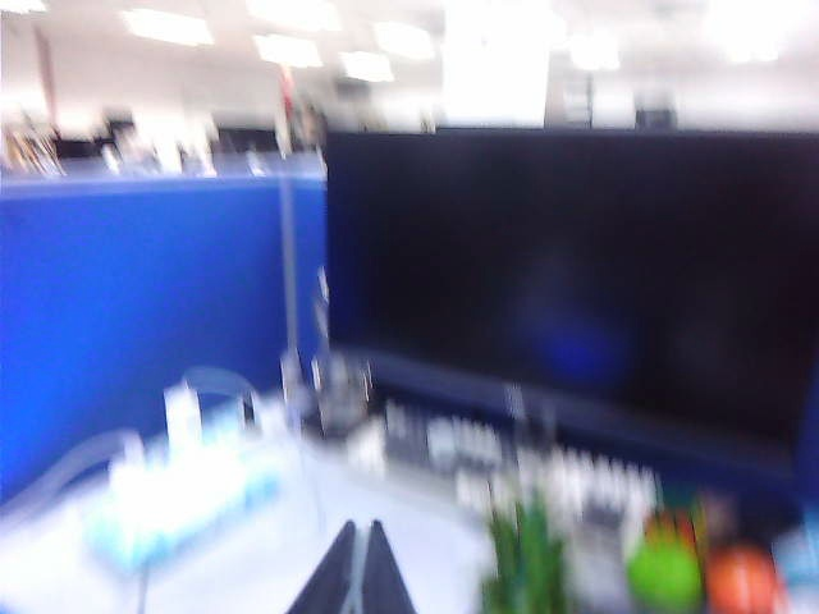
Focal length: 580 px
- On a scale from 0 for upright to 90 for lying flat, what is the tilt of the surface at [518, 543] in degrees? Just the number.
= 9
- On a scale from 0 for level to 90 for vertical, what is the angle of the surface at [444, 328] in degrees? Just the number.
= 86
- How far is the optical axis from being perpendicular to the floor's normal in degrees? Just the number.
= 16
